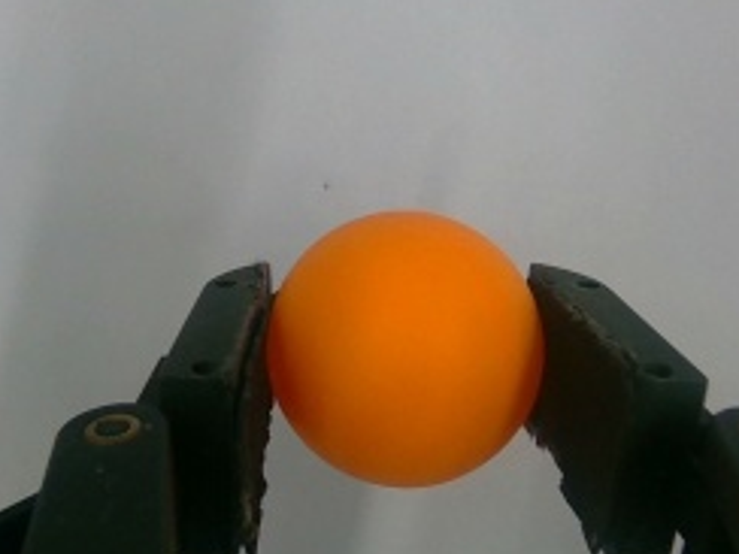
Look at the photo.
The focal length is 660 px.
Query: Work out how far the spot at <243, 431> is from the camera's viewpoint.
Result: 7.3 cm
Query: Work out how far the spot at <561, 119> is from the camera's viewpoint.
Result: 17.4 cm
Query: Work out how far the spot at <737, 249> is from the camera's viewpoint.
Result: 17.0 cm
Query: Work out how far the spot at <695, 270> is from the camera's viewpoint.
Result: 17.0 cm
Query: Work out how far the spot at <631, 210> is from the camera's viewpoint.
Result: 17.2 cm
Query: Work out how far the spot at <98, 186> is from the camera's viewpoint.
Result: 17.9 cm
